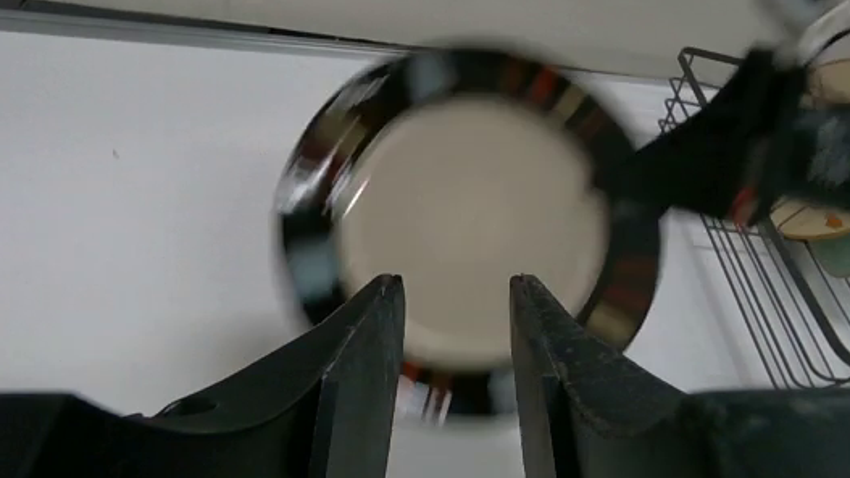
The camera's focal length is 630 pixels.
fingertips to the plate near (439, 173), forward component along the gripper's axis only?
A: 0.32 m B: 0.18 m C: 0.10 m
B
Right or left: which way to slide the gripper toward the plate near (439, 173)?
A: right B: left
B
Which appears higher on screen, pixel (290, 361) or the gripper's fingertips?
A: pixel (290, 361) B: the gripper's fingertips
B
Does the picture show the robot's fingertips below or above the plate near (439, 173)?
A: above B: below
B
